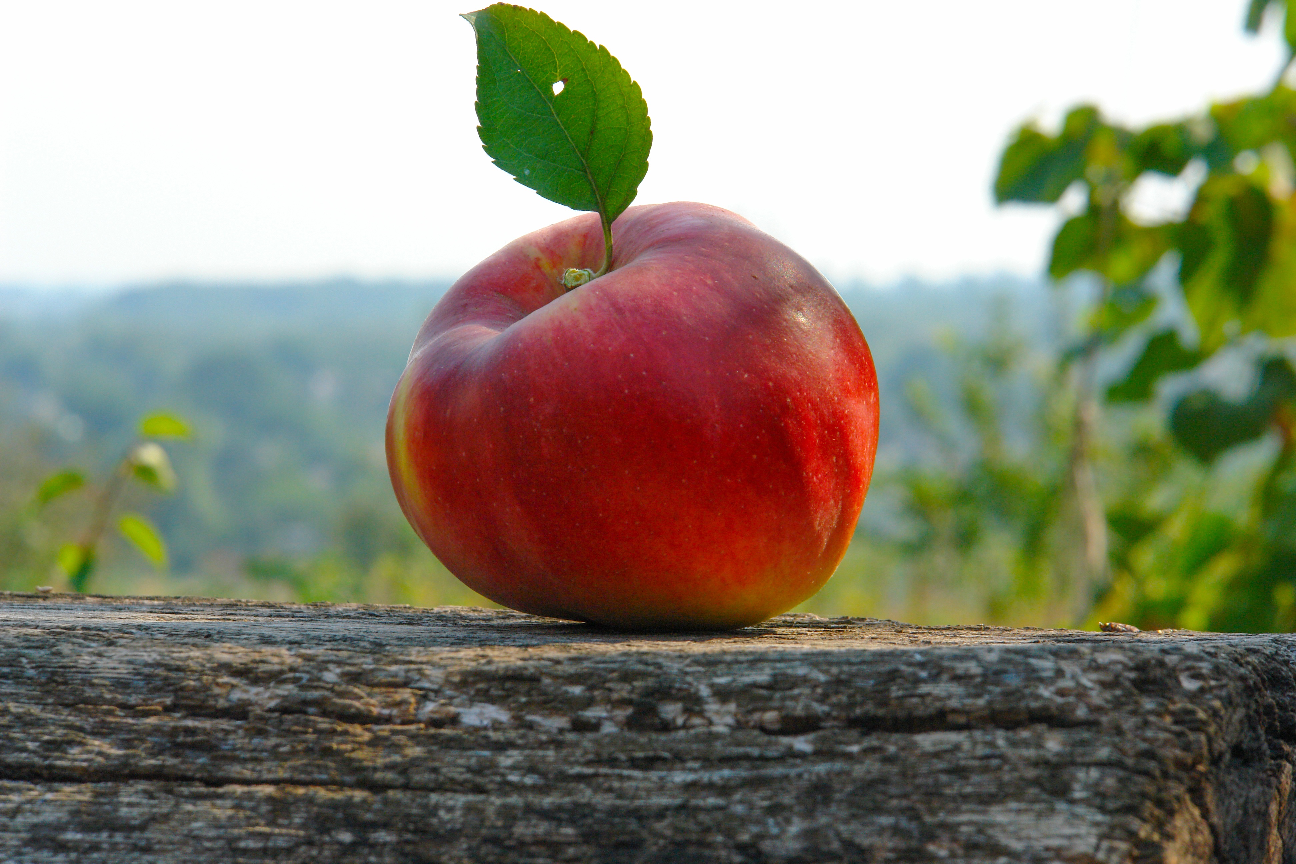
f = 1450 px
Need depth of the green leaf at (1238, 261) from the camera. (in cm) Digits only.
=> 64.7
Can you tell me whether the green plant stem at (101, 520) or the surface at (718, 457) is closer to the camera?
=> surface at (718, 457)
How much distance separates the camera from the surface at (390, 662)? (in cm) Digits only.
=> 32.0
